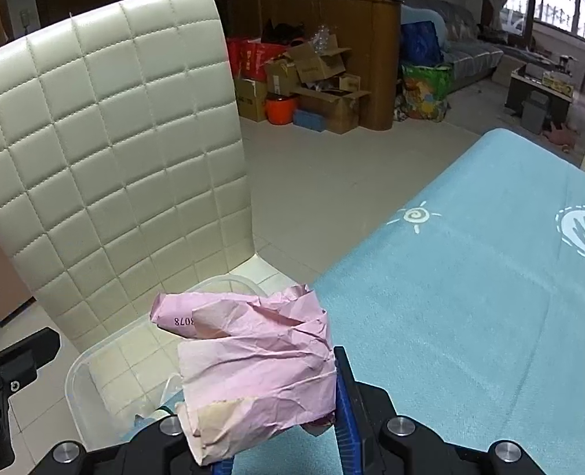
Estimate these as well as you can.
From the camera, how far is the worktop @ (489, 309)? 0.215 meters
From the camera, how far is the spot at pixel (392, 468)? 0.062 meters
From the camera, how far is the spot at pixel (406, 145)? 2.036 meters
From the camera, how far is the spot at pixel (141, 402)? 0.459 meters
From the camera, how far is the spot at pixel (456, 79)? 2.769 meters
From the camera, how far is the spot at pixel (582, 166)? 2.025 meters
